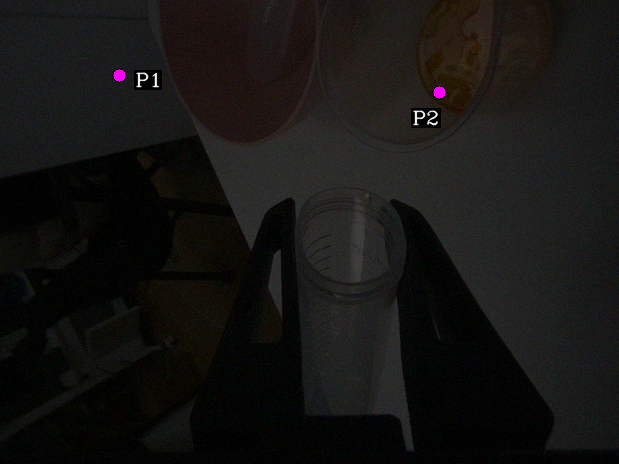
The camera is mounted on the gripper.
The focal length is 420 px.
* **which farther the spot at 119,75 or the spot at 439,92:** spot at 119,75
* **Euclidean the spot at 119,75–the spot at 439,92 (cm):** 44.2
